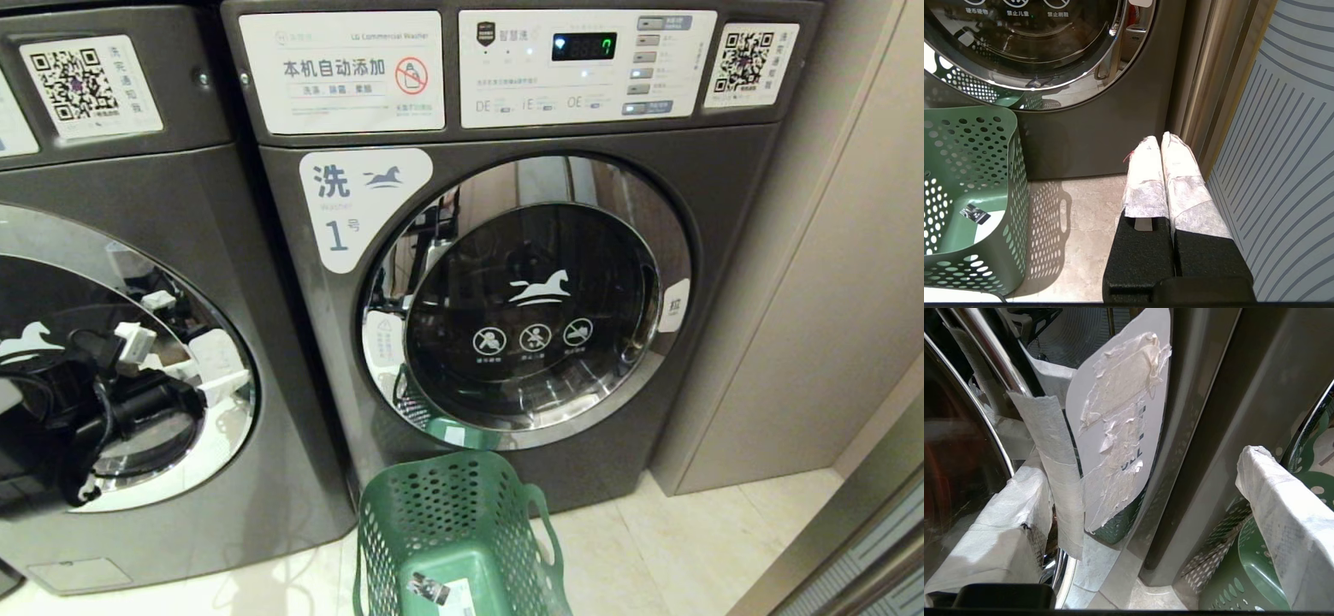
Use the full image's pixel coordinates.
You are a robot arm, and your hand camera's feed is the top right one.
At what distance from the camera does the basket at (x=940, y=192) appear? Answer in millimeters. Around 759 mm.
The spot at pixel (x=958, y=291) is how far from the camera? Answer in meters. The depth is 0.585 m.
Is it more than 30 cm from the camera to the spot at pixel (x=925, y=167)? Yes.
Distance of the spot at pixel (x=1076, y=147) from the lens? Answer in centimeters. I'd estimate 79.9 cm.
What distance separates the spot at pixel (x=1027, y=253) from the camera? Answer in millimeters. 732 mm from the camera.
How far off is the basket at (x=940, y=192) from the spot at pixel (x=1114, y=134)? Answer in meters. 0.498 m
